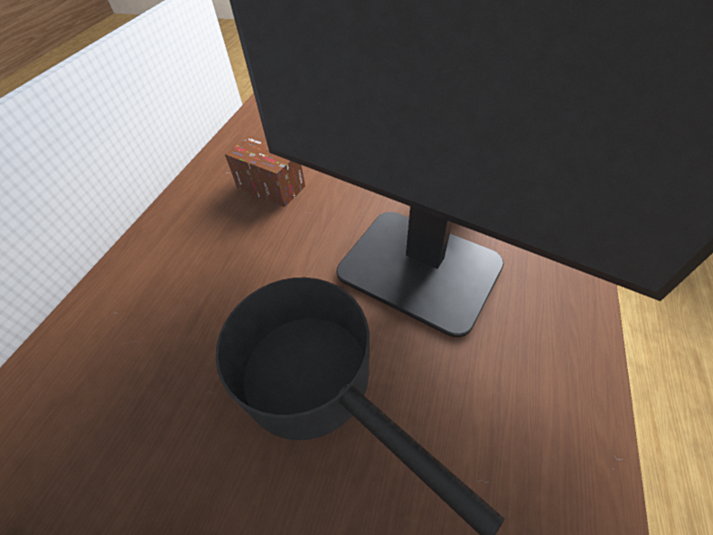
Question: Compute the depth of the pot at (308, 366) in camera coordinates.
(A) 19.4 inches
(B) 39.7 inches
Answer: A

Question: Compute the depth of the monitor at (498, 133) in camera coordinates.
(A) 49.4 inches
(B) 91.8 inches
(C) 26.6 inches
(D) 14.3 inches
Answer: D

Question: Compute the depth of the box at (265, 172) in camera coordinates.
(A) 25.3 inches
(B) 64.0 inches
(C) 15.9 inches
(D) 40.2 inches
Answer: A

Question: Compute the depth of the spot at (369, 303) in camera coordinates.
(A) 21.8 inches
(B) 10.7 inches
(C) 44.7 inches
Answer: A

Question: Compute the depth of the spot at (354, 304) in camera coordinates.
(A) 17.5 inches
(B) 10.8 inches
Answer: A

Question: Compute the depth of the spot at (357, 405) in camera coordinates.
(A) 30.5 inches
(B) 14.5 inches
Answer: B

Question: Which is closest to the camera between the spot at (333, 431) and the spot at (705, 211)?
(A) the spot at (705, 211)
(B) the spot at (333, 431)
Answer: A

